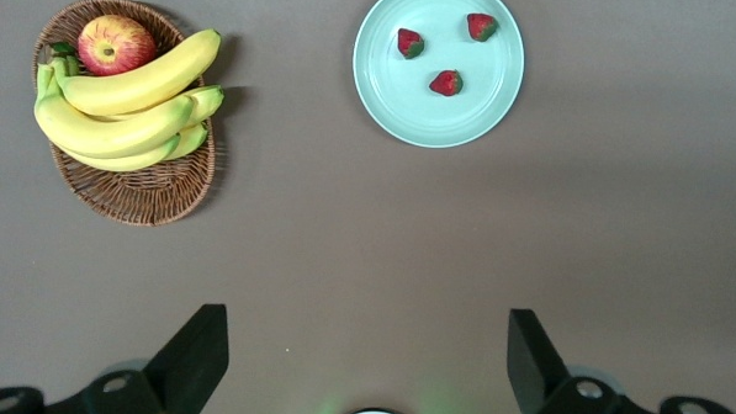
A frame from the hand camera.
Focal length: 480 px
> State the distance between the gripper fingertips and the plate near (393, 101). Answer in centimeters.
about 44.1 cm
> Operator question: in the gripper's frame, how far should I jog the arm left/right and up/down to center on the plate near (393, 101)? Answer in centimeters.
0.4 cm to the right and 9.1 cm up
